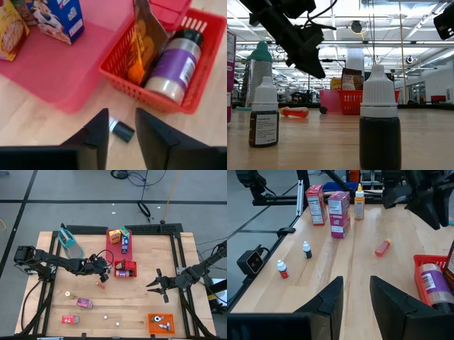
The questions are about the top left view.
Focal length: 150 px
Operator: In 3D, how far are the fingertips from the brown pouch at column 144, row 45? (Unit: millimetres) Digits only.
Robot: 81
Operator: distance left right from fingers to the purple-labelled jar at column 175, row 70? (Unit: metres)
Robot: 0.070 right
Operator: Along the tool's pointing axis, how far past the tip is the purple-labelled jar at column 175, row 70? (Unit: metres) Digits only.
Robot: 0.077
